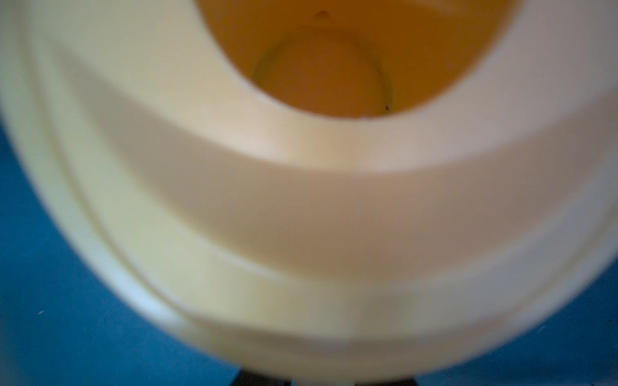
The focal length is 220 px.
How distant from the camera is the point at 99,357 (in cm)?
18.0

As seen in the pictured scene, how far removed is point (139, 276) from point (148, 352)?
0.195 meters

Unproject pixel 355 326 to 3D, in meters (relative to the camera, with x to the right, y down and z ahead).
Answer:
(0.015, 0.043, 0.068)

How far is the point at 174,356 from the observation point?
182 mm

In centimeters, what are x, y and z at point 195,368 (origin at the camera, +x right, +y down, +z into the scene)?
(-9.6, 14.7, 18.4)

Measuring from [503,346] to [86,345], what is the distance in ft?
1.149

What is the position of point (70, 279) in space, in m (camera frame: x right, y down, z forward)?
(-0.185, 0.070, 0.168)

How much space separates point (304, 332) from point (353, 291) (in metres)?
0.016

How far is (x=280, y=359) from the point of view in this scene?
6.2 cm

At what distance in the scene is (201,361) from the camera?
0.601 ft

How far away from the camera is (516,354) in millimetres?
189

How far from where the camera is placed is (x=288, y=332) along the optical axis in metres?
0.053

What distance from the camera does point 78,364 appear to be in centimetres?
18.0

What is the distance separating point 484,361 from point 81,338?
0.340m

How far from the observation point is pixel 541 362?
191 millimetres

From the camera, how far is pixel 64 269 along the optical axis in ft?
0.545
